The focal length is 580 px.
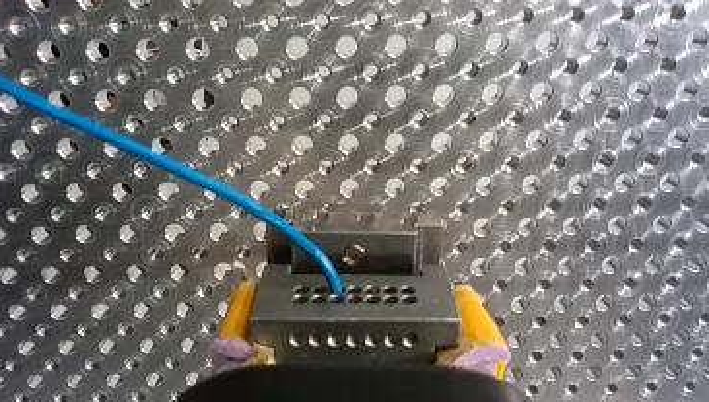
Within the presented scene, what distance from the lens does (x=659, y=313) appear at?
0.924ft

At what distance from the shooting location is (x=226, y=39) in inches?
9.29

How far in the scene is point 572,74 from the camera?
9.55 inches

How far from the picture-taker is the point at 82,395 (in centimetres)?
29.4

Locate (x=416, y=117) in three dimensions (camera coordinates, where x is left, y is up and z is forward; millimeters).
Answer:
(-26, 35, 248)

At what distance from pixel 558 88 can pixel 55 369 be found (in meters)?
0.271

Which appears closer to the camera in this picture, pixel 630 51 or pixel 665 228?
pixel 630 51

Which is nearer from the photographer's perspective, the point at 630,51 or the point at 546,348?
the point at 630,51

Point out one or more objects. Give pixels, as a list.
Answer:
- grey connector (352, 317)

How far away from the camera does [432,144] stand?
9.93 inches

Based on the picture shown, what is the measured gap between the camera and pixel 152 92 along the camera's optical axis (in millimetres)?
243

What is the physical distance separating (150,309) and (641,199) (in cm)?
23.1

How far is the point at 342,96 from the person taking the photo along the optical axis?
0.244m

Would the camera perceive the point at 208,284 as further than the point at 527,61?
Yes

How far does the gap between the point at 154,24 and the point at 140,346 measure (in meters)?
0.152

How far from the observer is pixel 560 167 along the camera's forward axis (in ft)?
0.840

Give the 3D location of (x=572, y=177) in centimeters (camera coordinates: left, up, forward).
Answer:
(-9.5, 1.0, 25.8)

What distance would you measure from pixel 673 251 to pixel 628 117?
6.9 centimetres
